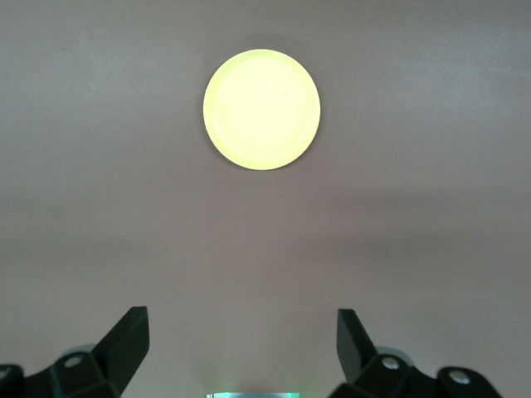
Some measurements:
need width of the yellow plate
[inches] I'd estimate 7.2 inches.
